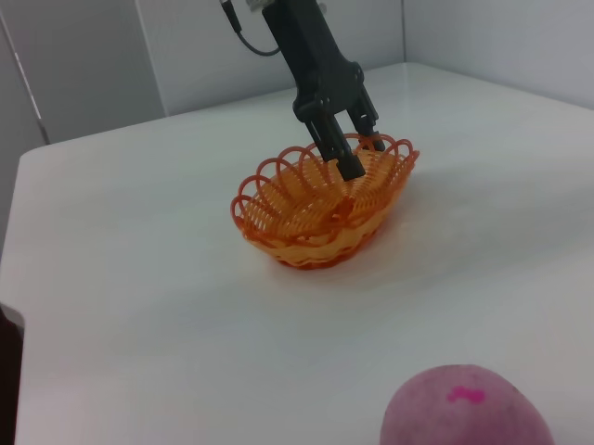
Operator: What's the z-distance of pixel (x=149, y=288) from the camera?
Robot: approx. 385 millimeters
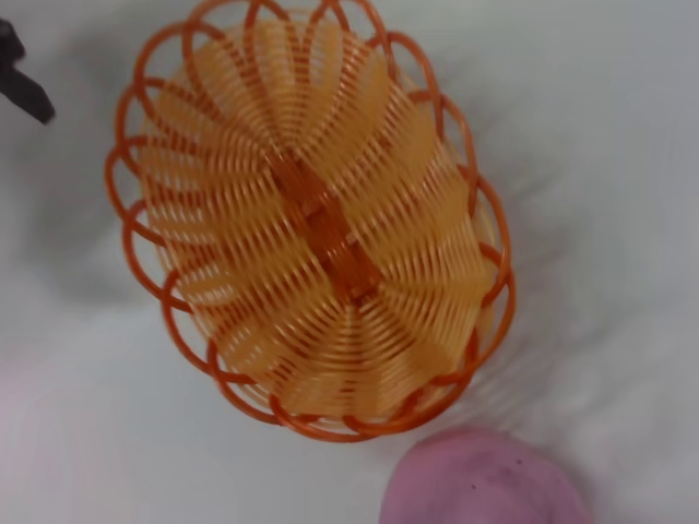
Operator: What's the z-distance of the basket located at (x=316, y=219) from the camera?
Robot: approx. 256 millimeters
